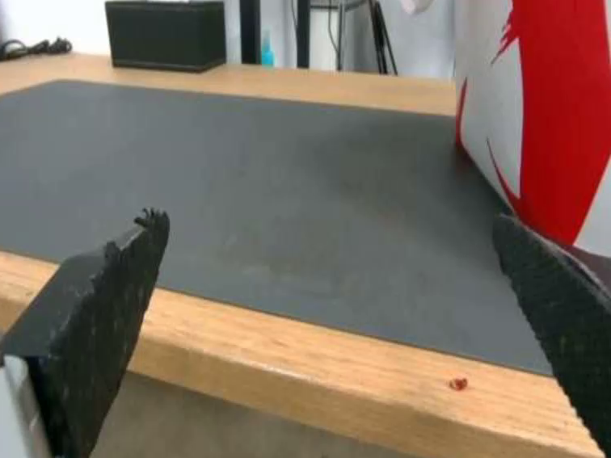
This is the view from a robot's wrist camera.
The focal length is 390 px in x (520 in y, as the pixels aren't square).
true distance the tiny red crumb at pixel (459, 383) to point (516, 425) (meters): 0.028
the tiny red crumb at pixel (459, 383)-point (276, 4) closer to camera: tiny red crumb at pixel (459, 383)
point (475, 297) vs point (383, 15) nearer camera: point (475, 297)
